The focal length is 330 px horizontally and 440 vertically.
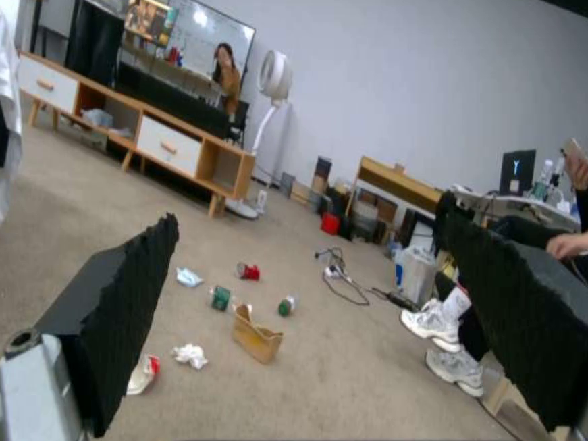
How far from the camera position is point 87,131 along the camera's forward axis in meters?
2.833

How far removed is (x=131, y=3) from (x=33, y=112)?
5.460 ft

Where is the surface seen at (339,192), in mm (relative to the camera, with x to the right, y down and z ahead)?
(588, -268, 4264)

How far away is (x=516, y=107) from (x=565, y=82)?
692 millimetres

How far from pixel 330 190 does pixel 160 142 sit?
2.522m

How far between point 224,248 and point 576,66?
18.341 ft

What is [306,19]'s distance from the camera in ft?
16.028

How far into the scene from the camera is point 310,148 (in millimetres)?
5056

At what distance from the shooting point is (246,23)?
4.918 m

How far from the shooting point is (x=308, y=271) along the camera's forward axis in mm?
2075

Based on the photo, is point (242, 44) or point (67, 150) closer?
point (67, 150)

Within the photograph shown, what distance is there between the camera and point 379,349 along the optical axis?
4.884 feet

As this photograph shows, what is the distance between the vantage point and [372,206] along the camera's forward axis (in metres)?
4.173

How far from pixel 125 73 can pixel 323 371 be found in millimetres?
2342

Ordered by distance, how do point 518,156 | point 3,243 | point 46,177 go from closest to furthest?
1. point 3,243
2. point 46,177
3. point 518,156

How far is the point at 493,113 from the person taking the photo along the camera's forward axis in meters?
4.877

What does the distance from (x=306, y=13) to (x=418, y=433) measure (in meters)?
4.744

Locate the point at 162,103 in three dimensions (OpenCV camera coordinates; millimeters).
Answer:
(-1008, -673, 2504)

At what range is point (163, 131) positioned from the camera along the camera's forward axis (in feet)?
7.315

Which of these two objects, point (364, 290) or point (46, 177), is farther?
point (364, 290)

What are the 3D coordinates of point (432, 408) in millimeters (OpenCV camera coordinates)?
(516, 527, 1219)

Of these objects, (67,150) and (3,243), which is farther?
(67,150)

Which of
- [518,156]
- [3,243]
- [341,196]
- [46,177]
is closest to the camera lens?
[3,243]
